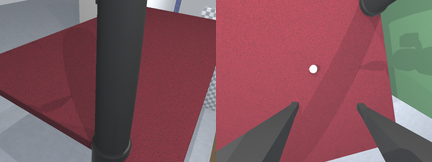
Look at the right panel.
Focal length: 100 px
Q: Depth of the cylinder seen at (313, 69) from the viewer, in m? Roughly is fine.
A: 0.34 meters
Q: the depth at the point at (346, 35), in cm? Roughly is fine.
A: 33 centimeters
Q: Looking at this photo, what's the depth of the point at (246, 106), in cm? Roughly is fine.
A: 39 centimeters
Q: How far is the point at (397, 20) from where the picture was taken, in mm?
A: 552 millimeters
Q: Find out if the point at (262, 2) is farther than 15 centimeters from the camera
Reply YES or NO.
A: YES
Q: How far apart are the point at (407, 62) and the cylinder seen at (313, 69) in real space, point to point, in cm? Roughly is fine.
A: 58 centimeters
